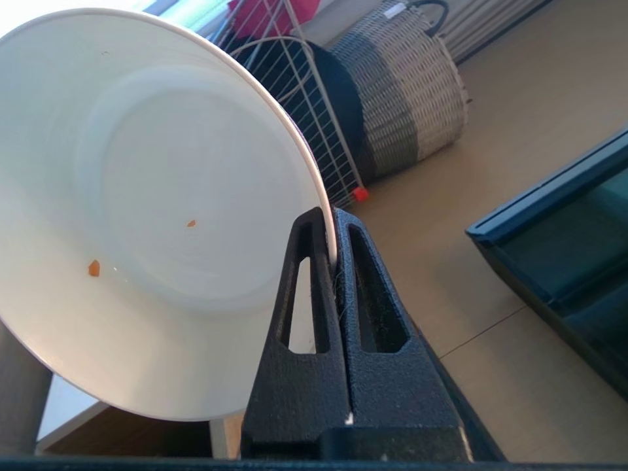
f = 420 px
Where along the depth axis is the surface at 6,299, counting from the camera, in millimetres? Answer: 139 millimetres
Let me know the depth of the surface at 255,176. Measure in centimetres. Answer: 15.2 centimetres
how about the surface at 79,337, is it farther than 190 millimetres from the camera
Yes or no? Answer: no
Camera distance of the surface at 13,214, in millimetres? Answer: 140 millimetres
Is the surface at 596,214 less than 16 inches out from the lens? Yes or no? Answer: no
